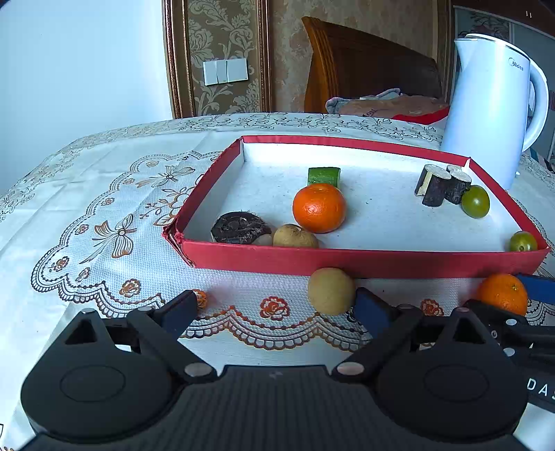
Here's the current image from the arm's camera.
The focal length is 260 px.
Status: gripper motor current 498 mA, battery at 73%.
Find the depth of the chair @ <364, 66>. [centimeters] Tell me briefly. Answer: The range from the camera to the chair @ <364, 66> is 113.3 cm.
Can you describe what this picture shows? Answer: Black gripper fingers are near a small tan round object on a patterned tablecloth, in front of a red-rimmed tray with a white inside that holds fruit-like items, with a light blue pitcher and a wooden chair behind.
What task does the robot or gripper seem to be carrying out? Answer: It seems to be moving small fruit-like items between the table and a tray.
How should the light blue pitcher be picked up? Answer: By its handle, keeping it upright.
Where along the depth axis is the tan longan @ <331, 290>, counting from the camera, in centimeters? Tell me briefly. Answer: From the lens, the tan longan @ <331, 290> is about 13.9 cm away.
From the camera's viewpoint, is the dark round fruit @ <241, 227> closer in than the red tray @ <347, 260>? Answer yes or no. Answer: No
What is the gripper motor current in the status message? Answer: The gripper motor current is 498 mA.
